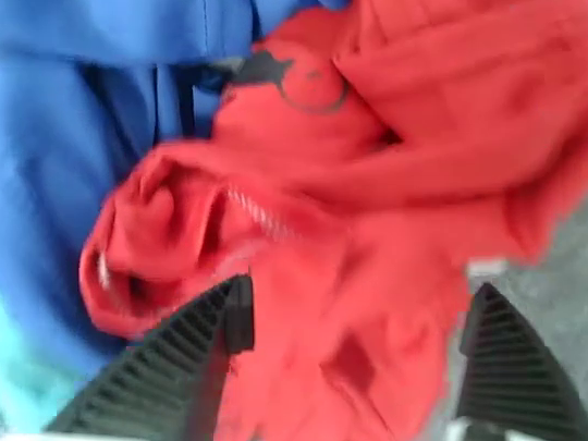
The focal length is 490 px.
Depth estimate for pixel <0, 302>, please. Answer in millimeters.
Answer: 133 millimeters
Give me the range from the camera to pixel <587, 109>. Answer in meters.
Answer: 0.166 meters
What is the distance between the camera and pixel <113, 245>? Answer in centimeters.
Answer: 13.8 centimeters
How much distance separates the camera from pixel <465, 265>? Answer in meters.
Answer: 0.185 meters
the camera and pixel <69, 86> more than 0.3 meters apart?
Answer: No
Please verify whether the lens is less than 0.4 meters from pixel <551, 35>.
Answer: Yes
